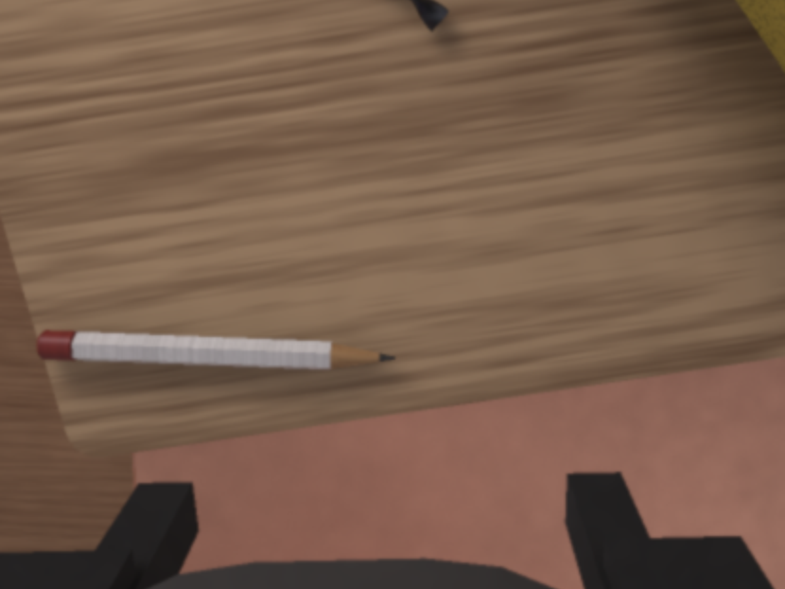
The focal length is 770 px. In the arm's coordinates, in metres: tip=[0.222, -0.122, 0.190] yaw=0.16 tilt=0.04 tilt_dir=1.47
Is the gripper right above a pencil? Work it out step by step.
Pencil: at (201, 351)
Where the gripper would land: (400, 281)
Error right in the picture ≈ -0.072 m
Error up in the picture ≈ -0.022 m
Picture right, in the arm's axes = (cos(yaw), sin(yaw)) = (cos(0.16), sin(0.16)) = (0.987, 0.159)
Picture up, in the arm's axes = (-sin(yaw), cos(yaw)) = (-0.159, 0.987)
Move = error right × picture right + error up × picture up = -0.072 × (0.987, 0.159) + (-0.022) × (-0.159, 0.987) = (-0.068, -0.033) m
Goal = tip + move = (0.222, -0.122) + (-0.068, -0.033) = (0.154, -0.155) m
Length of the move = √((-0.068)² + (-0.033)²) = 0.076 m
Lined up (within 0.02 m)? 0.076 ≥ 0.02, so no
